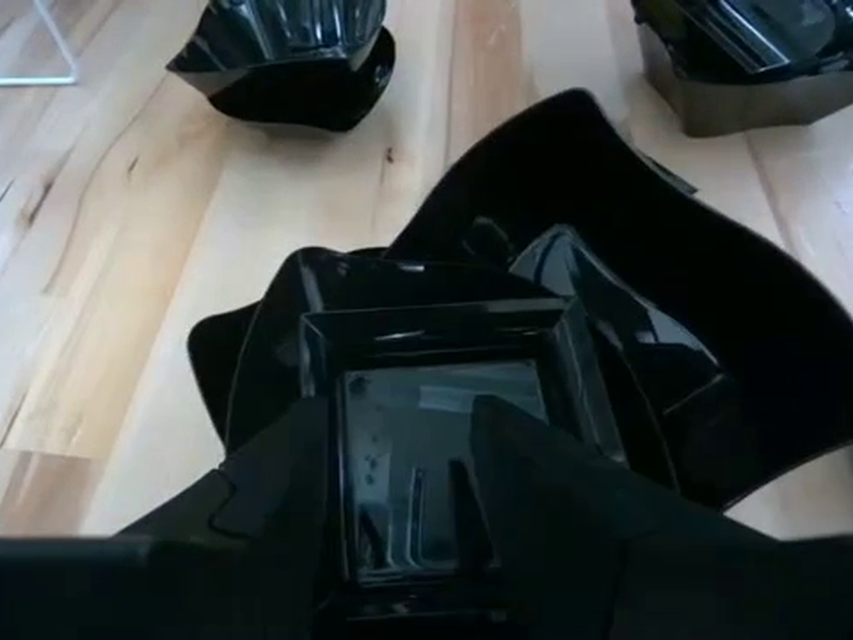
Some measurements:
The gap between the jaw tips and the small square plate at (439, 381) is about 0.4 inches.
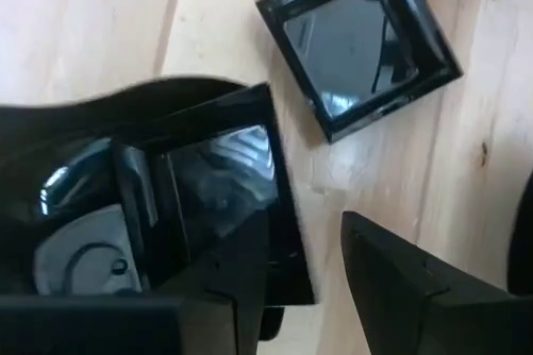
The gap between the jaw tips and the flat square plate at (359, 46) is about 3.1 inches.
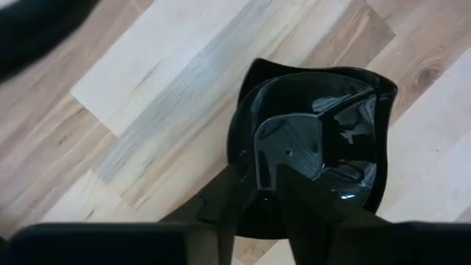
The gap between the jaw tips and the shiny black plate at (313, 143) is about 1.2 inches.
